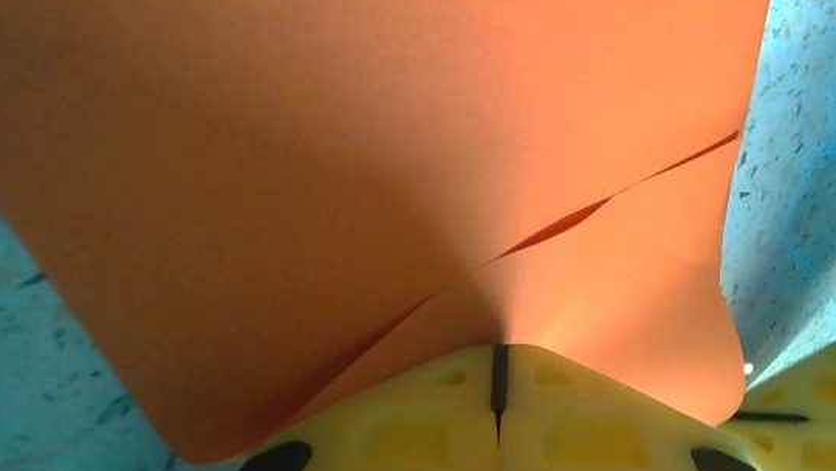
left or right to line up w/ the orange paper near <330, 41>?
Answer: left
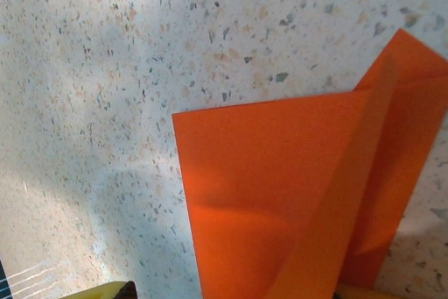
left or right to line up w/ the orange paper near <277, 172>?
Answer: right
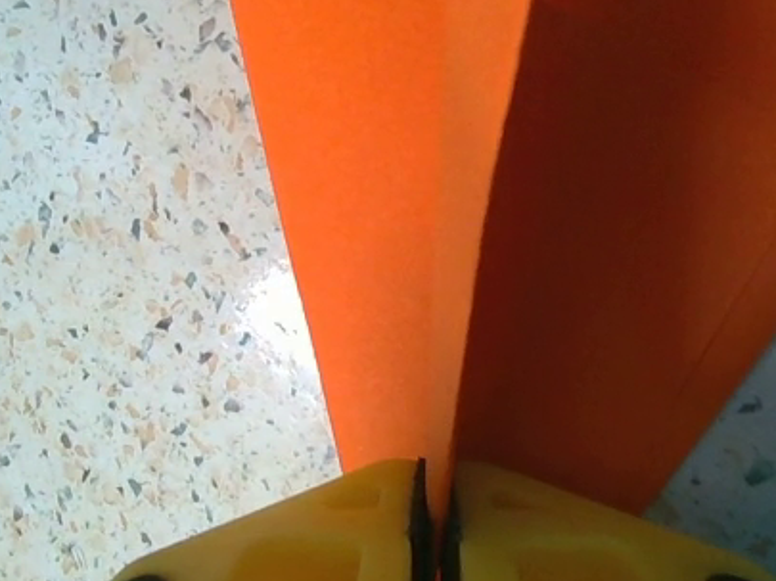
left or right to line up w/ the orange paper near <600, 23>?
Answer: right
